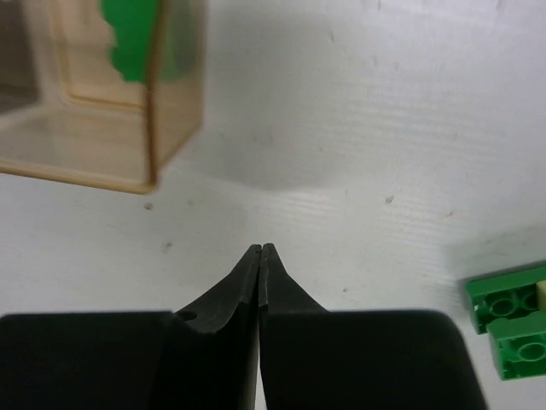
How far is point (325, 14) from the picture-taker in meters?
0.135

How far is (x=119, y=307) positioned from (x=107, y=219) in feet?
0.232

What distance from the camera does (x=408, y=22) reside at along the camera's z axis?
0.134 metres

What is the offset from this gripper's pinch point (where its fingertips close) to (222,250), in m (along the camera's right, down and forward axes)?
(-0.025, 0.006, 0.047)

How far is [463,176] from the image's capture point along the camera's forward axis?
161 mm

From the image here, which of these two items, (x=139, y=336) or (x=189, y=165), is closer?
(x=139, y=336)

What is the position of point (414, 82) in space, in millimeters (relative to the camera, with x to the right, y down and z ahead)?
(60, -54, 144)

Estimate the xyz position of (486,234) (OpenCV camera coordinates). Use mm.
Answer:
(111, 14, 175)

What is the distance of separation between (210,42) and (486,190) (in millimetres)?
147

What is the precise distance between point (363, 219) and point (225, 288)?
4.12 inches

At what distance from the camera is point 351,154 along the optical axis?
162mm

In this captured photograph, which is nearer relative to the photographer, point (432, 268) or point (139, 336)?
point (139, 336)

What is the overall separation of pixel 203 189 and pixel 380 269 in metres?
0.108

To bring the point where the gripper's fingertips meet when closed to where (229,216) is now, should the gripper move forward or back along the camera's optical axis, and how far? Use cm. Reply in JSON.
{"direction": "forward", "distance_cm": 3.6}

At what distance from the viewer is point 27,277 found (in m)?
0.223

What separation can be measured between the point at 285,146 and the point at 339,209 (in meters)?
0.044

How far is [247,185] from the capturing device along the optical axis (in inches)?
6.89

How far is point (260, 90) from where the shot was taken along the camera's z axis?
15.2 centimetres

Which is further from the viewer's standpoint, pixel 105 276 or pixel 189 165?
pixel 105 276

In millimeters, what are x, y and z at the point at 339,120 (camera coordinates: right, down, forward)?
(30, -40, 155)

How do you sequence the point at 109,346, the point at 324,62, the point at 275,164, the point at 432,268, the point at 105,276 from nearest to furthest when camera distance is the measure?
the point at 109,346
the point at 324,62
the point at 275,164
the point at 432,268
the point at 105,276

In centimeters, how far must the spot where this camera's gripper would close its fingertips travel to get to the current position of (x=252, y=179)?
4.2

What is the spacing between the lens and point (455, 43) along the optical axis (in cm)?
13.6

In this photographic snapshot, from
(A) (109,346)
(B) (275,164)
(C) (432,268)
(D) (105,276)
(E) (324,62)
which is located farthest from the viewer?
(D) (105,276)

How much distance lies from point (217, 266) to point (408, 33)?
0.503 feet

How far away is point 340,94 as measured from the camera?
149mm

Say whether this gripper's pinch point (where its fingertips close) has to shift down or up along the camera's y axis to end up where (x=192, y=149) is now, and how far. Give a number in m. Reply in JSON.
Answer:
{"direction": "up", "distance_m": 0.048}
